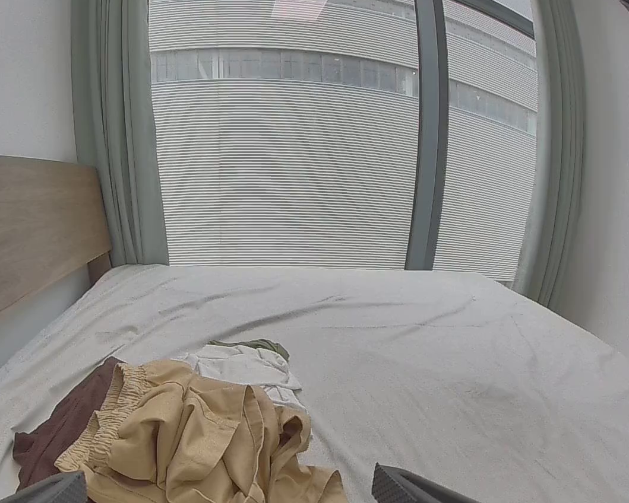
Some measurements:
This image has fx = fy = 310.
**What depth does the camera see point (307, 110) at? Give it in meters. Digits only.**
1.50

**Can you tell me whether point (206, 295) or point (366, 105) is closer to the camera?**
point (206, 295)

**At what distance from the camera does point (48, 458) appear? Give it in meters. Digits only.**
0.21

